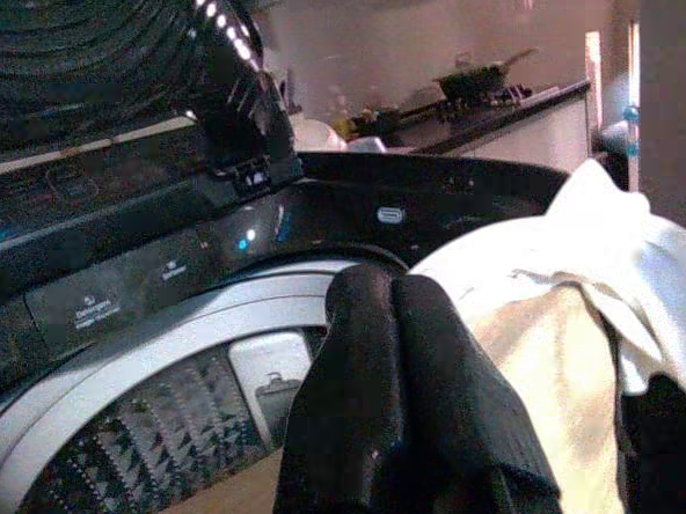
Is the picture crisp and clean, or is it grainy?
The picture is grainy and somewhat blurry.
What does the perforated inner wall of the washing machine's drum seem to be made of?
It seems to be made of metal.
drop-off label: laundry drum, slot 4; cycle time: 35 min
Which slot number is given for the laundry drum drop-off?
Slot 4
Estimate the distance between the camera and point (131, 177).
Point (131, 177) sits about 0.483 metres away.
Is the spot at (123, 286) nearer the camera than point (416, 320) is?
Nope
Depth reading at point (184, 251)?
0.516 metres or so.
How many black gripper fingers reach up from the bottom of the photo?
Two
